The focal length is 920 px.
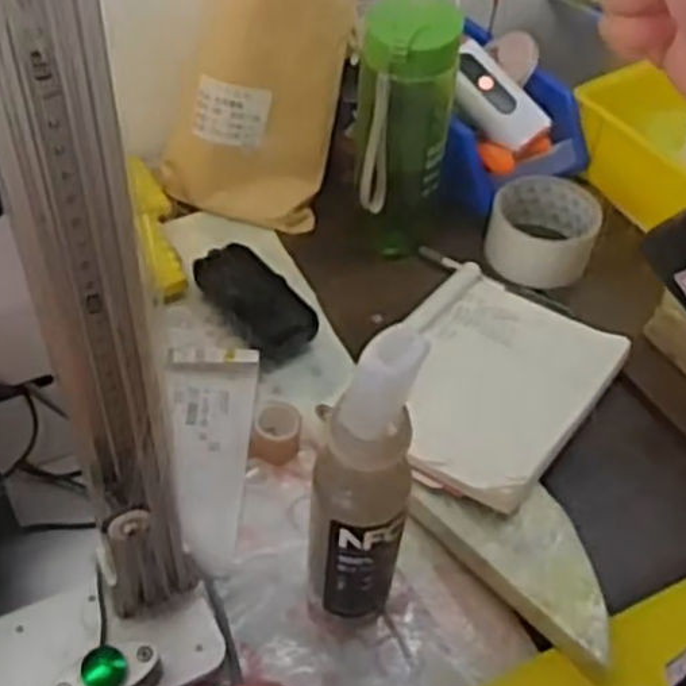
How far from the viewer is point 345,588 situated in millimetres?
509

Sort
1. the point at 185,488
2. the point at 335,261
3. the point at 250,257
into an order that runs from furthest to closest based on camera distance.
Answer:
the point at 335,261 → the point at 250,257 → the point at 185,488

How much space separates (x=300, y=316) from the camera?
68.8 centimetres

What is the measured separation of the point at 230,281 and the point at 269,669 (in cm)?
29.8

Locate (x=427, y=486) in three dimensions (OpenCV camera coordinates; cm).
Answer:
(5.4, 9.2, 58.4)

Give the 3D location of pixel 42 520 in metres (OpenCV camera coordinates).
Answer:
(-0.185, 0.109, 0.556)

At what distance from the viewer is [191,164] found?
0.768 meters

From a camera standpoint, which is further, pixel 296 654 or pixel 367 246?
pixel 367 246

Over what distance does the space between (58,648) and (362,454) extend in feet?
0.724

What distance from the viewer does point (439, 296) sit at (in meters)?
0.715

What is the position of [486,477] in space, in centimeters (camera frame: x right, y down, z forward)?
(9.0, 8.5, 58.0)

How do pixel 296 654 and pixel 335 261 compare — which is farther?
pixel 335 261

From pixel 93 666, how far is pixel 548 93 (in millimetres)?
589

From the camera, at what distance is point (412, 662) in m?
0.540

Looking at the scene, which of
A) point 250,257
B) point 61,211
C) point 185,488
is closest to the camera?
point 61,211

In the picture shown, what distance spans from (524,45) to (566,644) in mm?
505

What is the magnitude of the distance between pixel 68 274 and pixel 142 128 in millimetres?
511

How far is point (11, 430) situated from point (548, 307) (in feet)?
1.348

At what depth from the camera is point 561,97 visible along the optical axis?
31.50 inches

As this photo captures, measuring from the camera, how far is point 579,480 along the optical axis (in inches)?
24.23

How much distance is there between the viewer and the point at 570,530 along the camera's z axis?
0.561 m

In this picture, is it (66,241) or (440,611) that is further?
(440,611)

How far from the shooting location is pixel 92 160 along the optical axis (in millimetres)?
301
